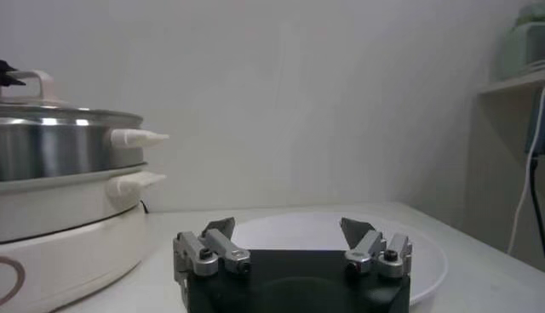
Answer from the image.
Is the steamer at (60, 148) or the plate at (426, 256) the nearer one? the steamer
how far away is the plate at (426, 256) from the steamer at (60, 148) 45 cm
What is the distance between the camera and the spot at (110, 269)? 34 cm
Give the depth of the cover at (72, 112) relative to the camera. 30 cm
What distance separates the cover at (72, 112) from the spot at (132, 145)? 7 cm
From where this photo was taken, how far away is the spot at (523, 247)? 73 cm
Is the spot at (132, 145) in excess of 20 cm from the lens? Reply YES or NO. YES
